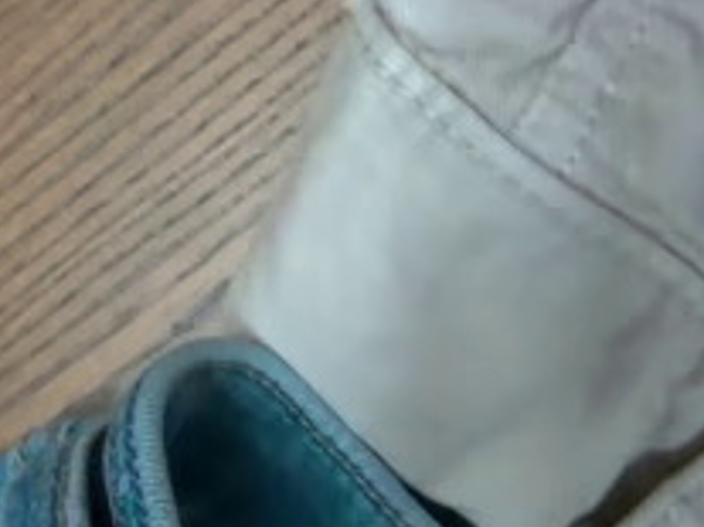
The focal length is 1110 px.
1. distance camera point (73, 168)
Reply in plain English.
The camera is separated from point (73, 168) by 19.4 cm.
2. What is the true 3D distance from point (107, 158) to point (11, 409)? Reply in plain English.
Taking depth into account, point (107, 158) and point (11, 409) are 4.9 cm apart.
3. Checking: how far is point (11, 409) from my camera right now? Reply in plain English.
From where the picture was taken, point (11, 409) is about 19.4 cm away.
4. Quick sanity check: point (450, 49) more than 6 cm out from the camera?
Yes.
